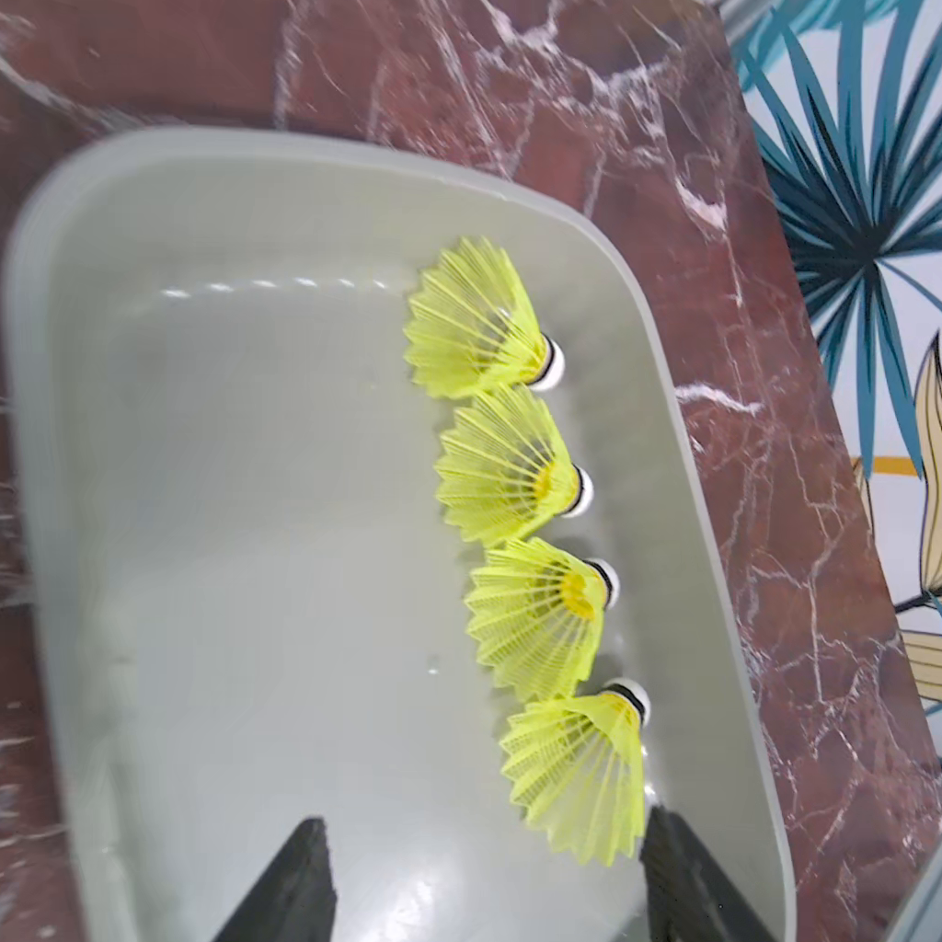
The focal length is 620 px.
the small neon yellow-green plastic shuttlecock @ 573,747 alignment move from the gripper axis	right by 4 centimeters, then down by 14 centimeters
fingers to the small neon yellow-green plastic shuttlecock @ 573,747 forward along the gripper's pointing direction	14 centimeters
